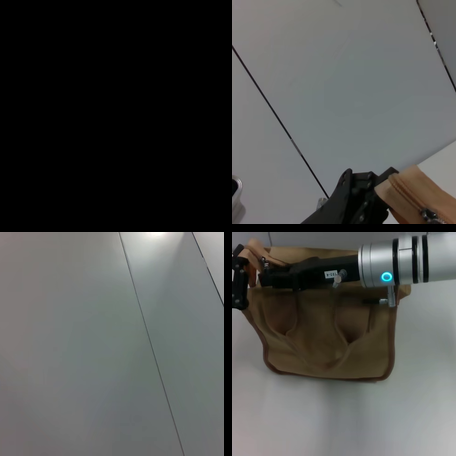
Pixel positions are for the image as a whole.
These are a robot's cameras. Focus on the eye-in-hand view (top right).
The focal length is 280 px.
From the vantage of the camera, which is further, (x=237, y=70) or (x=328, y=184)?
(x=328, y=184)

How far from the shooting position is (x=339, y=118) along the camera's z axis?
66.6 centimetres

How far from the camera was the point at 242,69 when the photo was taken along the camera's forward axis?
2.017ft

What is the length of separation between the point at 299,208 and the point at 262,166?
140mm

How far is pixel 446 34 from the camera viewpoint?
0.62 metres

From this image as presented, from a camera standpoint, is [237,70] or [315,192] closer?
[237,70]

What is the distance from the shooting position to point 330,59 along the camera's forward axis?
637 mm

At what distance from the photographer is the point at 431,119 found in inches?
27.50

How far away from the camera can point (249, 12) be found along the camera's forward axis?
595 millimetres

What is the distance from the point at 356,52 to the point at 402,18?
0.13 m

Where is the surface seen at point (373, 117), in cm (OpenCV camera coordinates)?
(7.1, 1.3, 67.8)

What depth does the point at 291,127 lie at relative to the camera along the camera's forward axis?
25.74 inches

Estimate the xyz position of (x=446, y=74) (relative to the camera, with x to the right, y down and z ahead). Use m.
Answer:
(0.248, -0.092, 0.681)

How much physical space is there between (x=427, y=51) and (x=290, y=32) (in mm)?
318

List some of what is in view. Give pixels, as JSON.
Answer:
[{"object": "zipper", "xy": [410, 200]}]

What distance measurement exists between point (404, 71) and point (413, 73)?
0.02 metres

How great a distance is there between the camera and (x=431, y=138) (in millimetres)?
708
